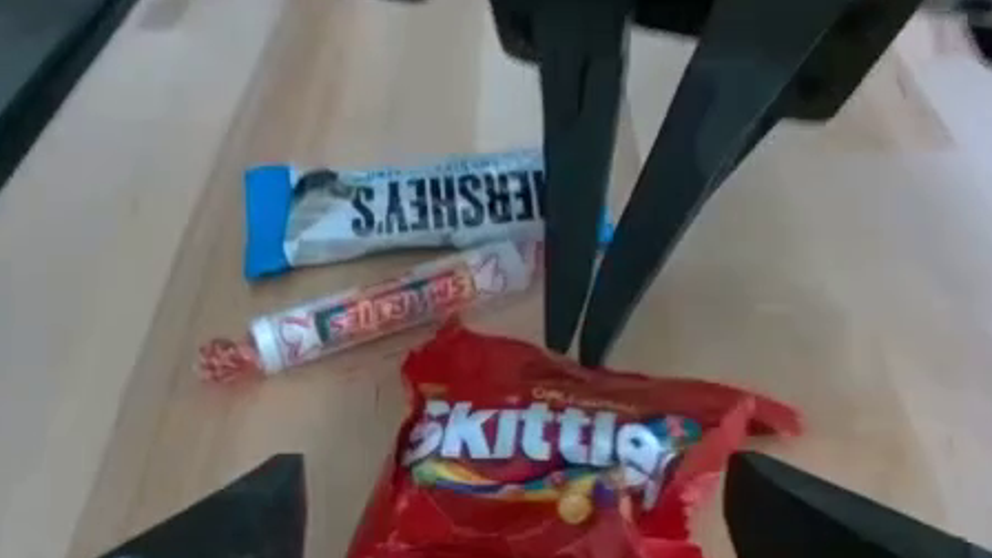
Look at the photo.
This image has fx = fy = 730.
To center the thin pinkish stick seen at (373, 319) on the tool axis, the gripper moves 3.1 cm left and 1.0 cm up.
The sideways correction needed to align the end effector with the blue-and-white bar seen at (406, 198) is 2.5 cm left.
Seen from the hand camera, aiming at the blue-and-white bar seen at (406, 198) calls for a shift up.
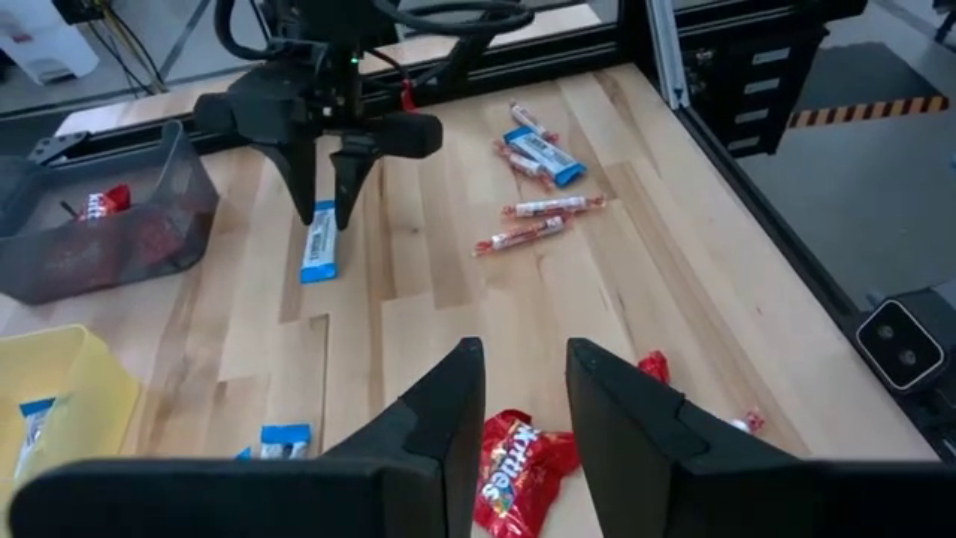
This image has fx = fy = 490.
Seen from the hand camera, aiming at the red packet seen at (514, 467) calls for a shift down.
